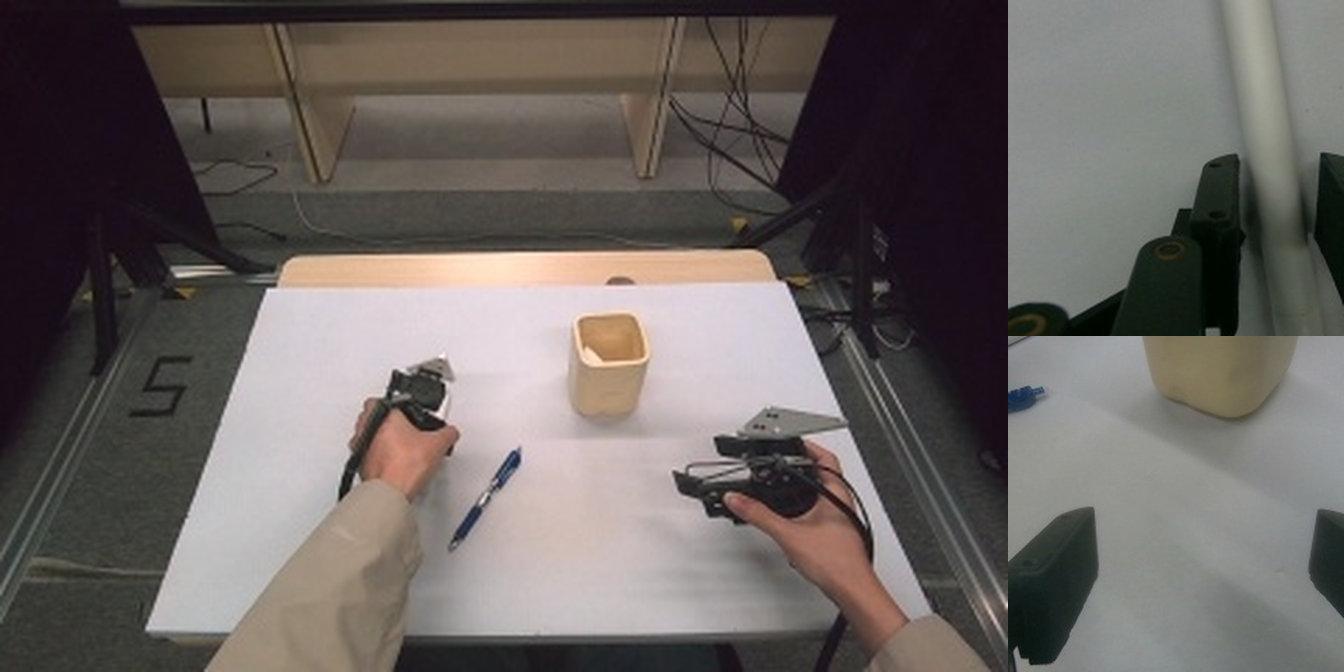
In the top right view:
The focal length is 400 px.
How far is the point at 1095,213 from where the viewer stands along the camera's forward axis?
121 millimetres

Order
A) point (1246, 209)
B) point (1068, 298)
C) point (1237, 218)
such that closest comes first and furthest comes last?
point (1237, 218), point (1246, 209), point (1068, 298)

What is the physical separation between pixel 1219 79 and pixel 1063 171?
5.3 cm

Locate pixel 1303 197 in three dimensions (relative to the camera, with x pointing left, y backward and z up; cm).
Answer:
(-3.1, -9.3, -0.7)

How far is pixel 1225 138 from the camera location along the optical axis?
0.112 metres

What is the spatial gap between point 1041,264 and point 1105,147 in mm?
39

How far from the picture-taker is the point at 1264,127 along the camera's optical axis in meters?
0.099

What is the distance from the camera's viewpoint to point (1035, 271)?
0.412ft

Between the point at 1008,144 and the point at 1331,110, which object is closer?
the point at 1331,110

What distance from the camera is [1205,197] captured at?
78 millimetres

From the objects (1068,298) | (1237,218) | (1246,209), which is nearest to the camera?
(1237,218)

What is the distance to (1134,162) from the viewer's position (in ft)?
0.387

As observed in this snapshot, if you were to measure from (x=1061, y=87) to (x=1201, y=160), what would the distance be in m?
0.046

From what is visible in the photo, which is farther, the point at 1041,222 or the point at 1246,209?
the point at 1041,222

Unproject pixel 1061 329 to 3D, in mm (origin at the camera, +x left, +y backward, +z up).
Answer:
(16, -59, -23)

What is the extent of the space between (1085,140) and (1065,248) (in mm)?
32

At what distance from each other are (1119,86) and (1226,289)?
0.230 feet

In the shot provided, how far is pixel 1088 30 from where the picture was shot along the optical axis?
11.9 centimetres

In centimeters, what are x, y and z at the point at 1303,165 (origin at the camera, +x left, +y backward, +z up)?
(-3.2, -9.7, 0.0)

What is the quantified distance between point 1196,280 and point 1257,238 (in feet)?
0.132

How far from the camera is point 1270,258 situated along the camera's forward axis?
3.60 inches

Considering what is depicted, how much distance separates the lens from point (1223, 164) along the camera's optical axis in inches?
3.61
